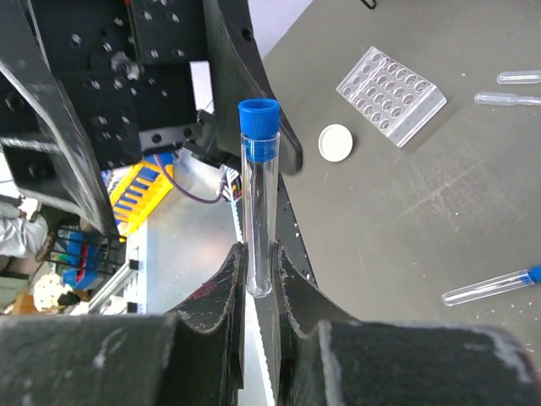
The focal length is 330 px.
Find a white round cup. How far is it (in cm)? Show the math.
Pixel: (336, 142)
Opposite edges: (335, 124), (335, 161)
Span in the image = 161 - 124 = 37 px
Real span ≈ 5.3 cm
Depth = focal length × real span / span in the image = 330 × 5.3 / 37 = 47.3 cm
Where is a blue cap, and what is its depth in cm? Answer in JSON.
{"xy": [259, 120], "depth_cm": 10.0}
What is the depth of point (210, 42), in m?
0.177
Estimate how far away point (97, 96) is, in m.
0.161
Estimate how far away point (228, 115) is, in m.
0.182
